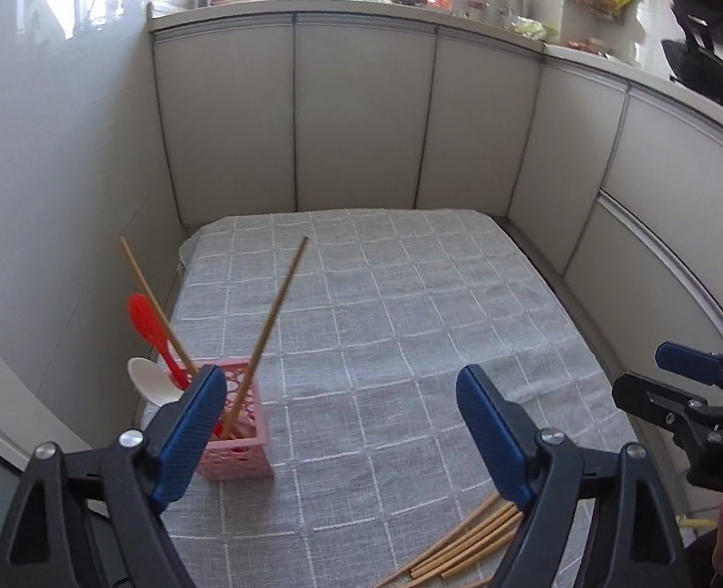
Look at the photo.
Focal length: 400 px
Need the closer of the surface at 422,112 and the surface at 316,484 to the camera.
surface at 316,484
Which is the closer of the two, the surface at 597,368 or the surface at 575,167?
surface at 597,368
How big is the depth gap between the surface at 310,118 and the surface at 318,57? (in centimetres) Just the number.
11.1
Judging from the image, how far is the surface at 310,118 from the surface at 318,57? (in centimetres) Just the number.
17.2
